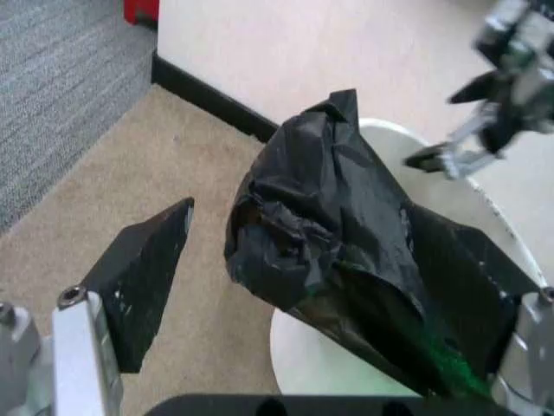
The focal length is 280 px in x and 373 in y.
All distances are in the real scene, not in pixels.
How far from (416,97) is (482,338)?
0.577 metres

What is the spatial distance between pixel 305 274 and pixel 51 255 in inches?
15.97

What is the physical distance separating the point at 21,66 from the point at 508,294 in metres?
0.797

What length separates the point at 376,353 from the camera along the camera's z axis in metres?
0.225

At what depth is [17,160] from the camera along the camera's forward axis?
460 mm

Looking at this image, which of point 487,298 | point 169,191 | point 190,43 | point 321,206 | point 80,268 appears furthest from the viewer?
point 190,43

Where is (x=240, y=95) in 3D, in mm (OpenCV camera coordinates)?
(-83, -202, 662)

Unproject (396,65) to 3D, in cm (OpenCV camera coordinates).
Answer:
(24.0, -21.4, 55.3)

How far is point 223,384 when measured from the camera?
1.286ft

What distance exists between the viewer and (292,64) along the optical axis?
600 mm

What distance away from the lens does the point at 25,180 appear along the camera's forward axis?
0.447m

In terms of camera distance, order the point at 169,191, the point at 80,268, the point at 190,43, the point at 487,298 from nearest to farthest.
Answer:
the point at 487,298 < the point at 80,268 < the point at 169,191 < the point at 190,43

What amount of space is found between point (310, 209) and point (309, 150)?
3.1 cm

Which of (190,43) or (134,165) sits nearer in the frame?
(134,165)

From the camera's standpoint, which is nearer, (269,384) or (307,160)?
(307,160)

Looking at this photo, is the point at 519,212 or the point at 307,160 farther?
the point at 519,212

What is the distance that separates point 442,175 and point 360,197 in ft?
0.818

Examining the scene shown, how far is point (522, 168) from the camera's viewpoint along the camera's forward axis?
0.589 m

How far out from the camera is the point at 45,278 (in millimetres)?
381

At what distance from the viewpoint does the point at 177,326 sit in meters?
0.411

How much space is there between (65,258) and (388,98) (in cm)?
61.6

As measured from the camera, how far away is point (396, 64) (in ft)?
1.811

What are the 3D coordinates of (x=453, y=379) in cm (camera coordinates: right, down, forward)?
(13.1, 9.3, 20.6)
